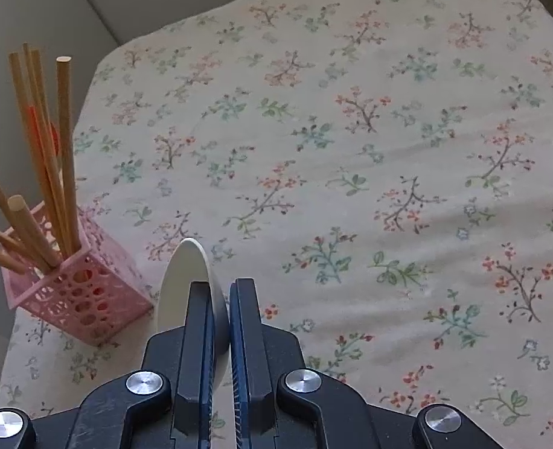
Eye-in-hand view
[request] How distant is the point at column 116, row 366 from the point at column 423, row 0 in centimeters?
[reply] 47.5
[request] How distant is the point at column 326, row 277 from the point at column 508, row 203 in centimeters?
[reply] 14.5
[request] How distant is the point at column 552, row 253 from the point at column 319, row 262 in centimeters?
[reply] 17.1
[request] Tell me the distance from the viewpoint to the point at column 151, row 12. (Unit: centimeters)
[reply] 96.3
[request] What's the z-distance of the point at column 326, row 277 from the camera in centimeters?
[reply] 32.3
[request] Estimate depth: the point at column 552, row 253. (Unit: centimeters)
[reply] 27.1
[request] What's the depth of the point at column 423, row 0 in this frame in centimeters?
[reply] 44.0
